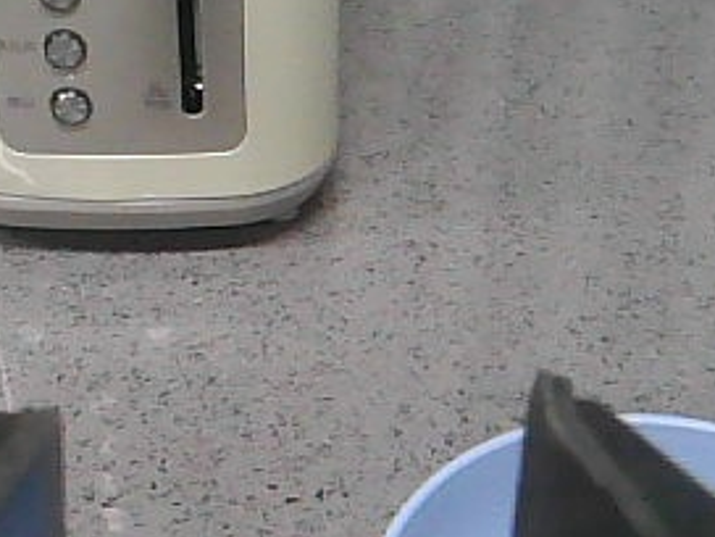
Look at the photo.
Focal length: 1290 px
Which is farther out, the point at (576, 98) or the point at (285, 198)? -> Looking at the point at (576, 98) and the point at (285, 198), the one further back is the point at (576, 98).
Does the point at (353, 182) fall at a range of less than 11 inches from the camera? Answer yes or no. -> no
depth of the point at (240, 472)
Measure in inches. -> The point at (240, 472) sits 14.7 inches from the camera.
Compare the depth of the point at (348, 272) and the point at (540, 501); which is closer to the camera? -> Of the point at (348, 272) and the point at (540, 501), the camera is closer to the point at (540, 501).
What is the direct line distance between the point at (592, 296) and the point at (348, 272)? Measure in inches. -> The direct distance between the point at (592, 296) and the point at (348, 272) works out to 3.3 inches.
